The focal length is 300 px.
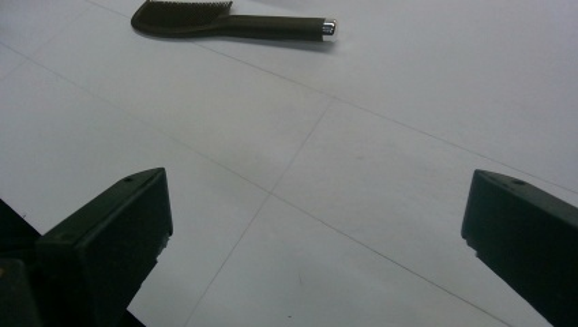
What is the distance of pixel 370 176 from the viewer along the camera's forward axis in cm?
20.3

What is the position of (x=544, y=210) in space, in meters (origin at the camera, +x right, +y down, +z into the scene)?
(0.059, 0.011, 0.068)

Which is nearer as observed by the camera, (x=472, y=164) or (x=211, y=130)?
(x=472, y=164)

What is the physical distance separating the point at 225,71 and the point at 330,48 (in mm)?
95

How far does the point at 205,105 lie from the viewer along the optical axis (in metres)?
0.248

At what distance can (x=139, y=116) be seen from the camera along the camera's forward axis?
0.826 feet

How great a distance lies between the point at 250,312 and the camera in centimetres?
17.5

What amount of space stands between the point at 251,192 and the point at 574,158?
21.3cm

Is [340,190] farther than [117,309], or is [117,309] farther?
[340,190]

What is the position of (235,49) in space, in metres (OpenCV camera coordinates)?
(-0.049, -0.105, 0.273)

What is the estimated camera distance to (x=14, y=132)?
260 mm

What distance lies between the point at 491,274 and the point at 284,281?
0.119 meters

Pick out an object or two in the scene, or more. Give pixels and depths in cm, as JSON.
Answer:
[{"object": "whole brush", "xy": [225, 22], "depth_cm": 27.2}]

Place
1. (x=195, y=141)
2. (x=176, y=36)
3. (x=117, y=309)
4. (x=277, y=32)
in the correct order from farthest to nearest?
(x=176, y=36) > (x=277, y=32) > (x=195, y=141) > (x=117, y=309)

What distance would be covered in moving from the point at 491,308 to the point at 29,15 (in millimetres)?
506

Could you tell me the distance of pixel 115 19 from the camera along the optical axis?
0.316m

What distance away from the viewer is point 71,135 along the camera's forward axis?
25.1cm

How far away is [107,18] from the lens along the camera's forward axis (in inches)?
12.52
